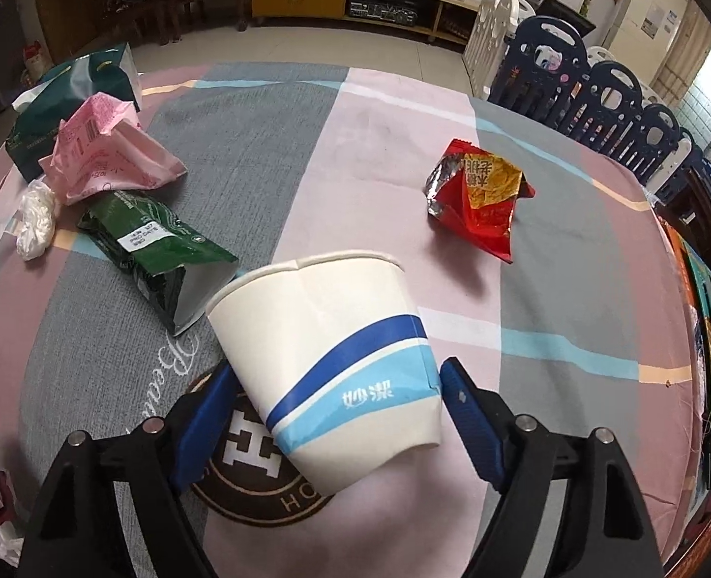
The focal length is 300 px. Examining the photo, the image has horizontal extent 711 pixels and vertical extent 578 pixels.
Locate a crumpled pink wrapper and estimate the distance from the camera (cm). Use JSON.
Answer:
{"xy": [104, 155], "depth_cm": 11.6}

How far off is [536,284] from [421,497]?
0.145 metres

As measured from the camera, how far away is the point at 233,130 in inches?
7.85

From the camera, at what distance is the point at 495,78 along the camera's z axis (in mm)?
963

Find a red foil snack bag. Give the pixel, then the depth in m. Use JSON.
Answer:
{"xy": [479, 199], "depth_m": 0.160}

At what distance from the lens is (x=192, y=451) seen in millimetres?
70

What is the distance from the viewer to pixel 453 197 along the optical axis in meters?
0.158

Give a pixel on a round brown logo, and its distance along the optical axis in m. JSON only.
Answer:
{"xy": [248, 460], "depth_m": 0.115}

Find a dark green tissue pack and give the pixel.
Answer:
(75, 97)

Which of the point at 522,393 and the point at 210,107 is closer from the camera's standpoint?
the point at 522,393

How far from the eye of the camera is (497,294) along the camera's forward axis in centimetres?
16.6

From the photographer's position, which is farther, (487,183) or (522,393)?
(487,183)

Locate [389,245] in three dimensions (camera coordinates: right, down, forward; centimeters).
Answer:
(1.9, -2.5, 17.1)

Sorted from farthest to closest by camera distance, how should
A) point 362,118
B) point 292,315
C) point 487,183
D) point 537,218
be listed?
point 362,118 → point 537,218 → point 487,183 → point 292,315

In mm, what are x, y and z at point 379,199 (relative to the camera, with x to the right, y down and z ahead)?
(16, -56, 184)

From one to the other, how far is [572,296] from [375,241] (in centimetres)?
14.5

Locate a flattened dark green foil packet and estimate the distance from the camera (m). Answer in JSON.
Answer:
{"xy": [159, 249], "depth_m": 0.108}

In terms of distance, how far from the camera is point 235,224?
164 mm

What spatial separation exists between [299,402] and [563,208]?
0.255 metres

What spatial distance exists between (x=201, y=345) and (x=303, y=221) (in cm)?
8.9

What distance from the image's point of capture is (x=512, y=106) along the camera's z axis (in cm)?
106.1

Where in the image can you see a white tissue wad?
[36,219]

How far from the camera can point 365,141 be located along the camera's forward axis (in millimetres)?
207
